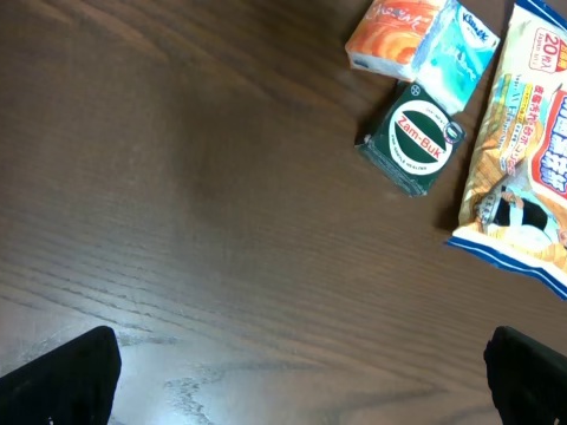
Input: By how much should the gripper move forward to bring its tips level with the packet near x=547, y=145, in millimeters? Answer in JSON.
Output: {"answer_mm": 219}
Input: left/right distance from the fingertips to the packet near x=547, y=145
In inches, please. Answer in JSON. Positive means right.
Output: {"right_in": 7.6}
